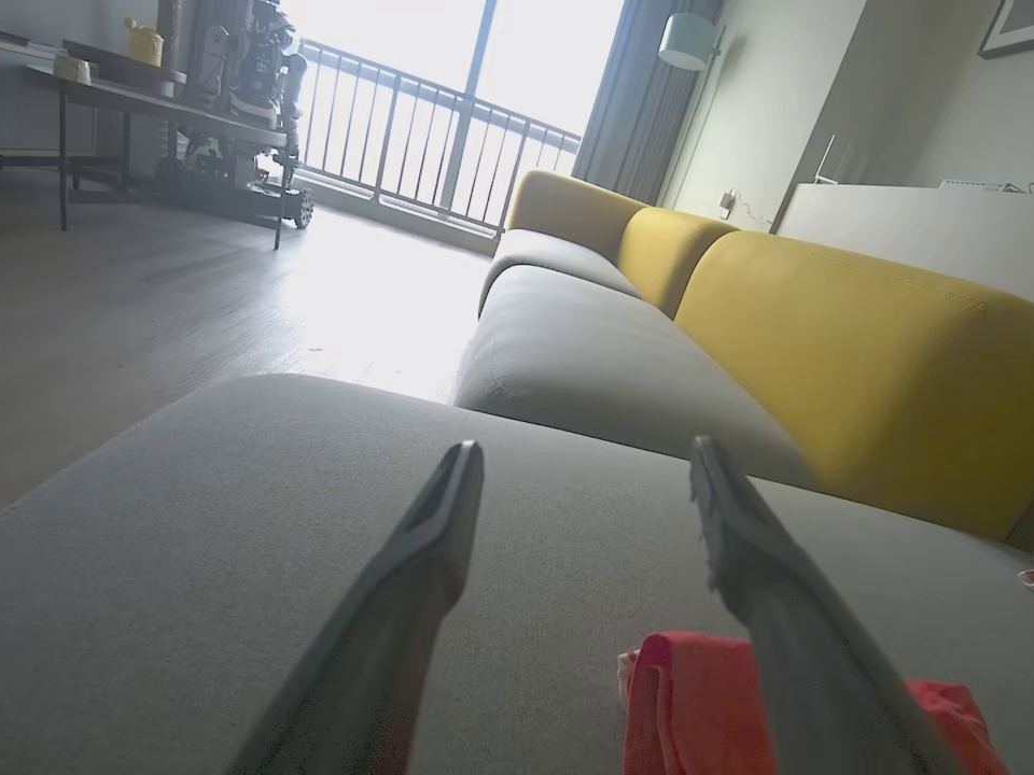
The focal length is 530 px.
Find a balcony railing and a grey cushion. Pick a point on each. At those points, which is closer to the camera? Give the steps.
Balcony railing: pixel (403, 138), depth ≈ 336.1 cm
Grey cushion: pixel (585, 364), depth ≈ 83.9 cm
Compare the depths: 83.9 < 336.1
Answer: grey cushion
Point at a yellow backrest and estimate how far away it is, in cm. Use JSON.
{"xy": [920, 375], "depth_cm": 75.1}
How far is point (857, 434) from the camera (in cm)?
81.2
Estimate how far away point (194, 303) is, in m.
1.418
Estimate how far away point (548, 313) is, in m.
1.078
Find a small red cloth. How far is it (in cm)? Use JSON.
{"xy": [695, 724], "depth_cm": 21.5}
